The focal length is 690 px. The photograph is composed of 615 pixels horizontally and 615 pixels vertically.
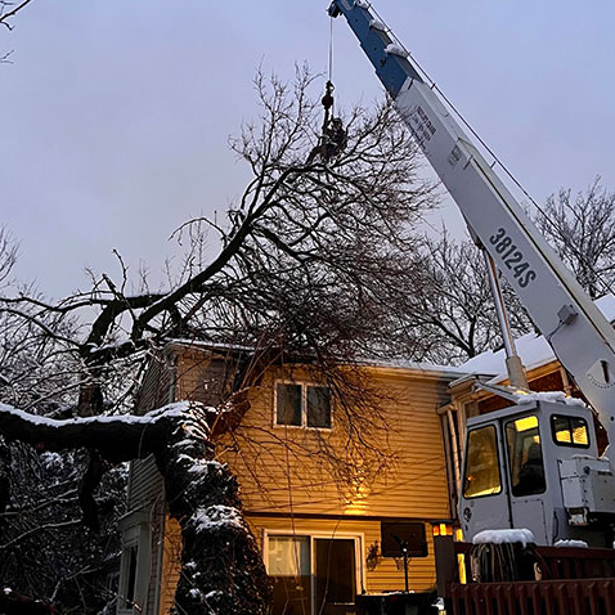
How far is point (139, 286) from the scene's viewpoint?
14242mm

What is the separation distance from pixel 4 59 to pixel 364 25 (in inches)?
284

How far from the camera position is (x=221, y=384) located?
40.6ft

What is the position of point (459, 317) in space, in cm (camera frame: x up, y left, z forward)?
(-37, -579, 2610)

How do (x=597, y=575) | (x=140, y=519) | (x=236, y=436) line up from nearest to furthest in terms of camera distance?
(x=597, y=575), (x=236, y=436), (x=140, y=519)

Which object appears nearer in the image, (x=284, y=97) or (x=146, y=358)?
(x=146, y=358)

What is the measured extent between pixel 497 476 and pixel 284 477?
5.95m

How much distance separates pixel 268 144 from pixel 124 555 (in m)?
9.27

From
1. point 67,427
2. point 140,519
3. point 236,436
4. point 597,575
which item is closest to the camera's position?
point 597,575

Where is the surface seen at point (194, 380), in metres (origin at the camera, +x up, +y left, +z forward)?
(-1.35, 2.09, 12.77)

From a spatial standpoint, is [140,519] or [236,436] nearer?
[236,436]

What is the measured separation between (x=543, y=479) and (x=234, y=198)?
9005mm

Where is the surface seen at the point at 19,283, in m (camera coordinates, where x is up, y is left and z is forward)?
(0.59, 7.14, 17.11)

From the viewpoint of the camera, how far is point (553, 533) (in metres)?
6.35

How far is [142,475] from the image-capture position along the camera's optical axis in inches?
575

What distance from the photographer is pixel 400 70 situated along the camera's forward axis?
951cm

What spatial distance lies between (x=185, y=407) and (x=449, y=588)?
188 inches

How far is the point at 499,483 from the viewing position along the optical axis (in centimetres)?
707

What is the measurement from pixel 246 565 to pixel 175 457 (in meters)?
1.74

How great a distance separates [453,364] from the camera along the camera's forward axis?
81.2 feet

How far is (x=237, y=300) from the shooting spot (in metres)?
12.7

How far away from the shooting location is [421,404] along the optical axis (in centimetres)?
1386

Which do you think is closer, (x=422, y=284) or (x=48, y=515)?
(x=422, y=284)
